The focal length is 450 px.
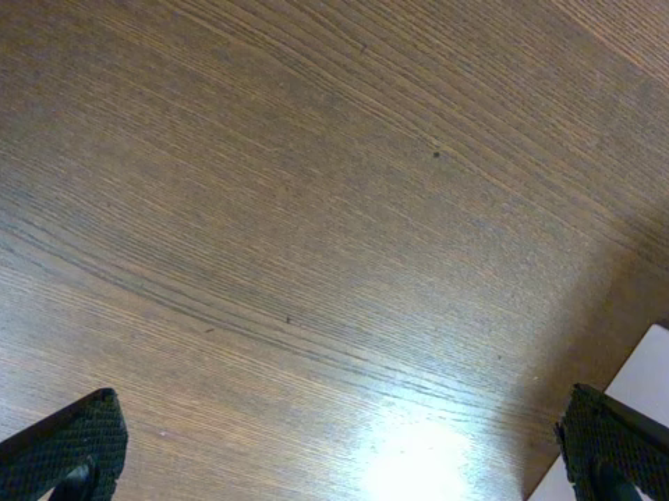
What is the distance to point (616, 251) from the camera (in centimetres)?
31.3

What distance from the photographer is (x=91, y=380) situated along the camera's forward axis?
297mm

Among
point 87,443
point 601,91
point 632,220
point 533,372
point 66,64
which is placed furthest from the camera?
point 533,372

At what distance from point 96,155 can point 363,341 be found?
20.0cm

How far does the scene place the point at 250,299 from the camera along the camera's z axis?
0.29 meters

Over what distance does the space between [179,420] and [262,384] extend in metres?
0.06

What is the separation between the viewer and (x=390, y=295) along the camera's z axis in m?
0.30

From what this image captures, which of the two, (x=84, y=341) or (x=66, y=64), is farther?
(x=84, y=341)

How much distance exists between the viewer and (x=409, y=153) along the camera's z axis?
0.28 meters

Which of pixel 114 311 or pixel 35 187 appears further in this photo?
pixel 114 311

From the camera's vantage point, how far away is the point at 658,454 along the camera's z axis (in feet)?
0.22

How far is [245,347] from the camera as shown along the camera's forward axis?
0.992 ft

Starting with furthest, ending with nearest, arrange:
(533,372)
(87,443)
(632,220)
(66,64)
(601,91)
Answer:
1. (533,372)
2. (632,220)
3. (601,91)
4. (66,64)
5. (87,443)

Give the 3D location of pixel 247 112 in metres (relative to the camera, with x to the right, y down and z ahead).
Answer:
(-0.049, -0.078, 0.257)

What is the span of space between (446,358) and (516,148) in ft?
0.50

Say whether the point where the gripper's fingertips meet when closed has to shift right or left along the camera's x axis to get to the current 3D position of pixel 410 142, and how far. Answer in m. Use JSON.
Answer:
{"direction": "right", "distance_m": 0.044}

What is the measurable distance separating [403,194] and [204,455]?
232mm

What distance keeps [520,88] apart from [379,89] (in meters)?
0.09

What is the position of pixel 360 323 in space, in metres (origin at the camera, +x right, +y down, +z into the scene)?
(0.018, 0.050, 0.307)

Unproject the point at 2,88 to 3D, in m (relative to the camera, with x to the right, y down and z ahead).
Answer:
(-0.174, -0.085, 0.240)

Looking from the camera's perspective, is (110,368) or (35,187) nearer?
(35,187)

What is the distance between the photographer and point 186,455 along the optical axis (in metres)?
0.32

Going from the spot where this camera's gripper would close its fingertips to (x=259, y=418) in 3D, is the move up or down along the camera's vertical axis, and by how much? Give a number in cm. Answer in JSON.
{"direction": "down", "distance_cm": 8.5}

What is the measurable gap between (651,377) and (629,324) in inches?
1.58

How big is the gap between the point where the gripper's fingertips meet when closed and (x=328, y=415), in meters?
0.25

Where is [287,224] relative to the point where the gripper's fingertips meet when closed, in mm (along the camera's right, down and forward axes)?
(-30, -50, 185)

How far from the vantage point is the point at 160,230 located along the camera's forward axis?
0.893 feet
